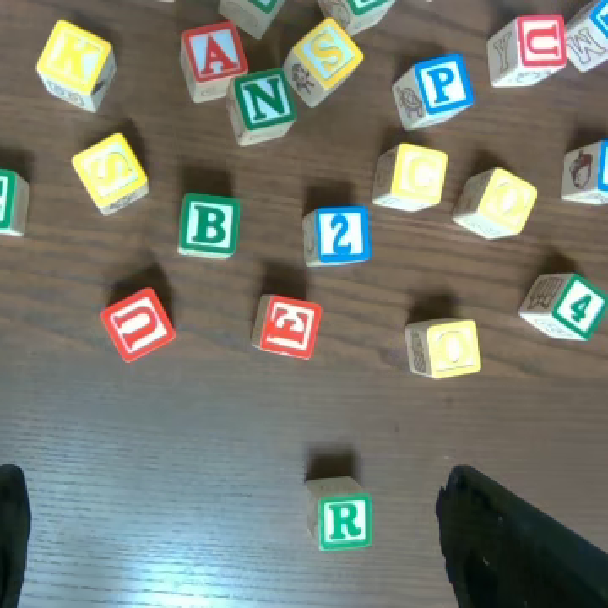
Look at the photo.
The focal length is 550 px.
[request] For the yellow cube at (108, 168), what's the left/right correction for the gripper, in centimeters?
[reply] 6.3 left
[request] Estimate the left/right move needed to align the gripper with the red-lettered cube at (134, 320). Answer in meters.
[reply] 0.050 left
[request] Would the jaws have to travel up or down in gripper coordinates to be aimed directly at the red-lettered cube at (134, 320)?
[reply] down
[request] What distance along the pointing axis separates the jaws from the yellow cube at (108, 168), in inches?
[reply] 8.5
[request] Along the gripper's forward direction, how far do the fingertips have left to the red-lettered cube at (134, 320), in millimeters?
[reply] 182
